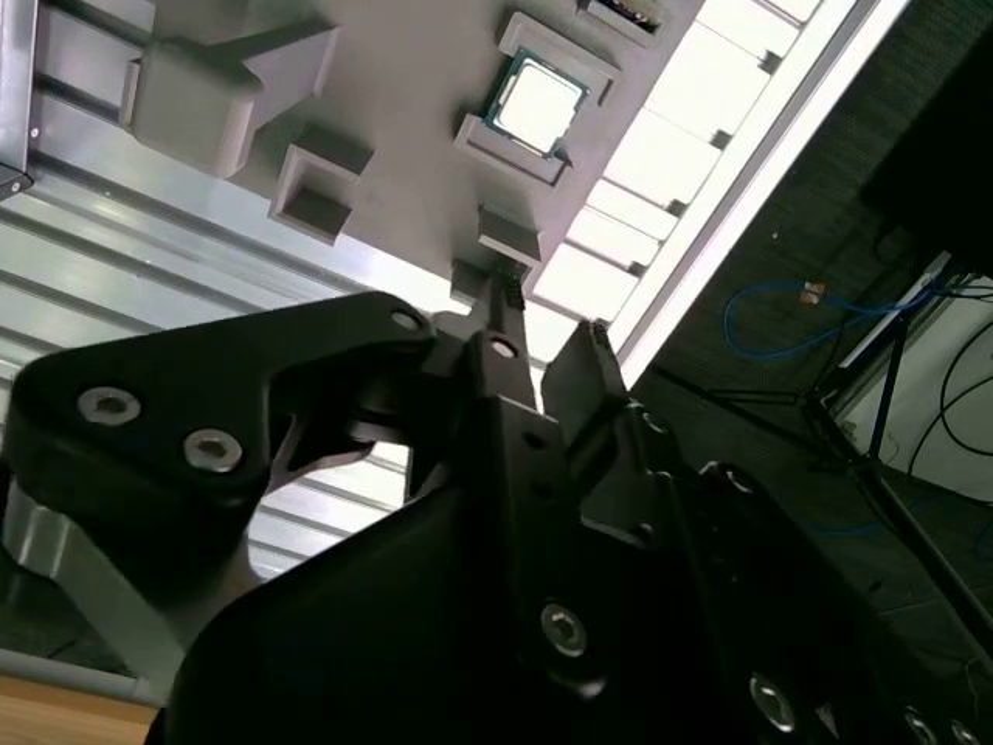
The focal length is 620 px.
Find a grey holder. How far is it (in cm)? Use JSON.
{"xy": [197, 101], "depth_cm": 16.3}
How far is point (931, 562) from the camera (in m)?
0.999
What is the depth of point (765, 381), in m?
1.431
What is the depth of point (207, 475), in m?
0.068
